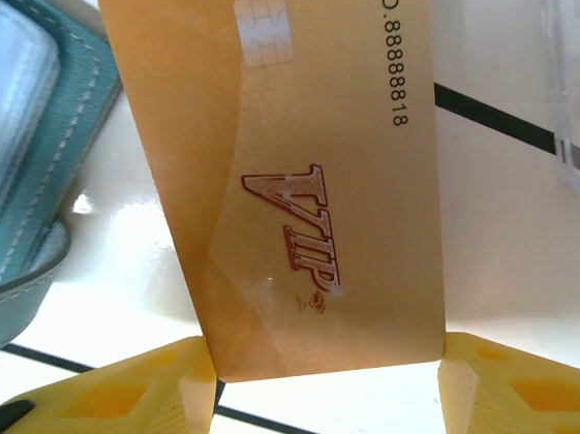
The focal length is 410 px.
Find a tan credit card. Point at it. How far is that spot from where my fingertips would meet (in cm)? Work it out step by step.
Where the fingertips would meet: pixel (326, 357), depth ≈ 9.3 cm
Tan credit card: pixel (277, 70), depth ≈ 6.8 cm
Ahead = object depth - fingertip depth = 6.8 - 9.3 = -2.5 cm
Right of the fingertips ≈ -0.9 cm
Down from the fingertips ≈ -5.7 cm
Distance = √(ahead² + right² + down²) = √((-2.5)² + (-0.9)² + (-5.7)²) = 6.3 cm
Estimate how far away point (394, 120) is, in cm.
7.2
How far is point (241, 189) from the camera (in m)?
0.077
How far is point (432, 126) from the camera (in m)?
0.073
